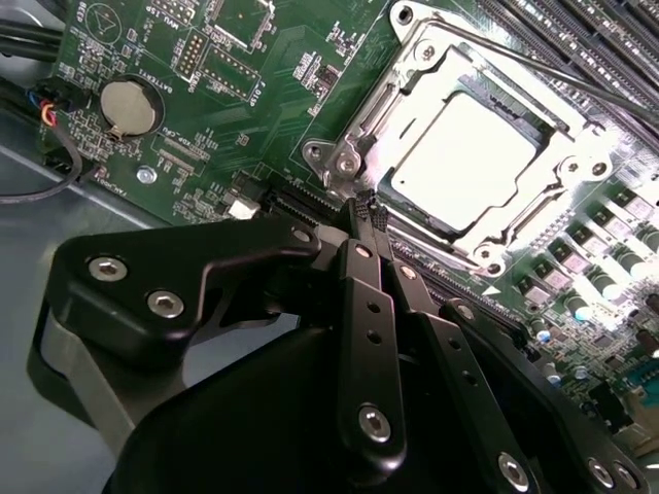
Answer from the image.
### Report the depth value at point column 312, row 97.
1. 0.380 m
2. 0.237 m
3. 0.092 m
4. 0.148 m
4. 0.148 m

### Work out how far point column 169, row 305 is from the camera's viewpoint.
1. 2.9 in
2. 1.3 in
1. 2.9 in

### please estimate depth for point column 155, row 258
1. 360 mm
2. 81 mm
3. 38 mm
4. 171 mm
2. 81 mm

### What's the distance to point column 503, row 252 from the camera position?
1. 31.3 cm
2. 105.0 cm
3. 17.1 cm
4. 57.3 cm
3. 17.1 cm

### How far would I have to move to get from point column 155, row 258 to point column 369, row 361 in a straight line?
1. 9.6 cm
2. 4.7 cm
2. 4.7 cm

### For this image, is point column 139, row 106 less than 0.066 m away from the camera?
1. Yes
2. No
2. No

